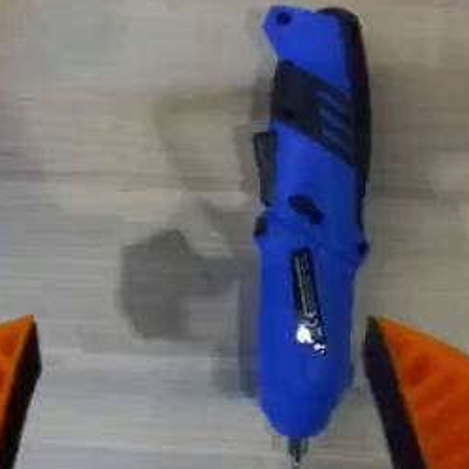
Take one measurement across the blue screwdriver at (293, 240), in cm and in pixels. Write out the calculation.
Actual size ≈ 5.1 cm
Opposite edges: (255, 240), (364, 240)
Size in the image = 364 − 255 = 109 px
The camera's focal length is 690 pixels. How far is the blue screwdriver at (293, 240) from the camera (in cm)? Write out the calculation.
Distance from the camera = focal length × actual size ÷ size in the image = 690 × 5.1 ÷ 109 = 32.3 cm
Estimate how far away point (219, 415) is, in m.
0.382
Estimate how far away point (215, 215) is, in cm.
35.6
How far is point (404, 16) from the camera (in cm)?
33.1
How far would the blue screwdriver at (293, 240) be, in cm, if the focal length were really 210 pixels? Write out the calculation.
Distance from the camera = focal length × actual size ÷ size in the image = 210 × 5.1 ÷ 109 = 9.8 cm
